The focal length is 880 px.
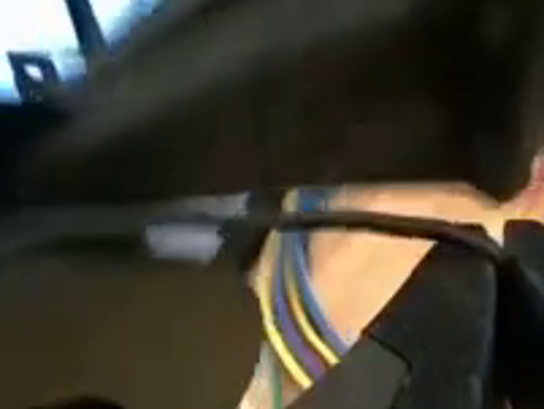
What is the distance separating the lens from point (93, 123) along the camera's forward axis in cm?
12.0

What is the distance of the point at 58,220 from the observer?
11.9cm

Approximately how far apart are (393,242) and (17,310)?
417 mm

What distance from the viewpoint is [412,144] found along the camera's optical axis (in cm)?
14.1

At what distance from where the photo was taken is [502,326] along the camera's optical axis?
8.9 cm

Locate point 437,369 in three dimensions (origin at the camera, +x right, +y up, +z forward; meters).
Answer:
(0.013, -0.013, 0.068)

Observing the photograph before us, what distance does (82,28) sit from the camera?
3.139 metres

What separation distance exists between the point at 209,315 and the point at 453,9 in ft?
0.186

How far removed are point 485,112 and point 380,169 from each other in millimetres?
19

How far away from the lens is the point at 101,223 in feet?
0.400

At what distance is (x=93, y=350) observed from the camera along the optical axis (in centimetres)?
11.9

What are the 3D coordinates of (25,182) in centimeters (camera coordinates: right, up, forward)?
(-3.1, 0.3, 11.8)

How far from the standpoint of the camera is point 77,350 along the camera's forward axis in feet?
0.384

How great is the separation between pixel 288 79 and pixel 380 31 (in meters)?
0.015

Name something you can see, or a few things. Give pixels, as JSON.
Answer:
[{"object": "cord", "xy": [388, 228]}]
